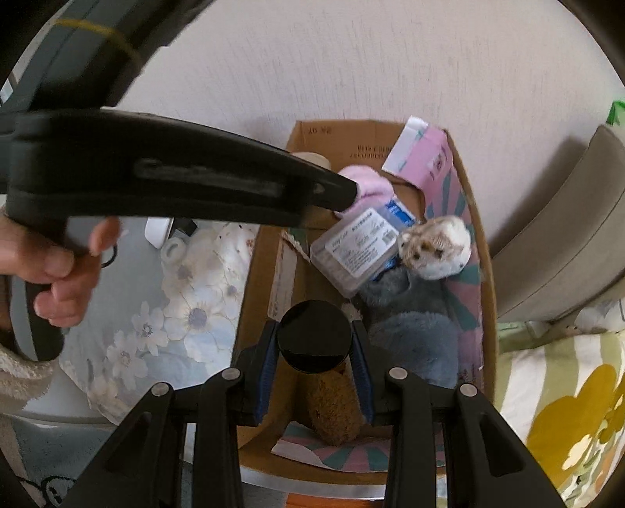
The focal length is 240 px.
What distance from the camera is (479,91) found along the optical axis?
0.160 m

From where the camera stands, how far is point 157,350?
236mm

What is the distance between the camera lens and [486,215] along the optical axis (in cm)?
33.2

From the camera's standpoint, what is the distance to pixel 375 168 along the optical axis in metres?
0.276

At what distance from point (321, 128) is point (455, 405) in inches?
10.65

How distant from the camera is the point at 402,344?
0.149 m

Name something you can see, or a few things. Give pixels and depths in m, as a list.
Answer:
- brown fuzzy toy (334, 406): 0.152 m

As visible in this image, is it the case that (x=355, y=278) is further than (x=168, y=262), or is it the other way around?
(x=168, y=262)

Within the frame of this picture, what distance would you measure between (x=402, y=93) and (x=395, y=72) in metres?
0.027

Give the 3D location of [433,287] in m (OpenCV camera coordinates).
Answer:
(0.103, 0.020, 0.191)

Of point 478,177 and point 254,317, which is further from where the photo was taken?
point 478,177

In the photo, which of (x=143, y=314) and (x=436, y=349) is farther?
(x=143, y=314)

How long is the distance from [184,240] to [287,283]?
20.3 cm

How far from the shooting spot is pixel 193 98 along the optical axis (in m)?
0.208

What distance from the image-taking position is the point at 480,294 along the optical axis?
0.138 metres

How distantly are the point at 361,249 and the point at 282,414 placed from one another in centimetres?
15.5

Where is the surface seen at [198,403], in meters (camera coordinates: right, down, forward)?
(-0.040, 0.047, 0.064)

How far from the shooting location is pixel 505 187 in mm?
267
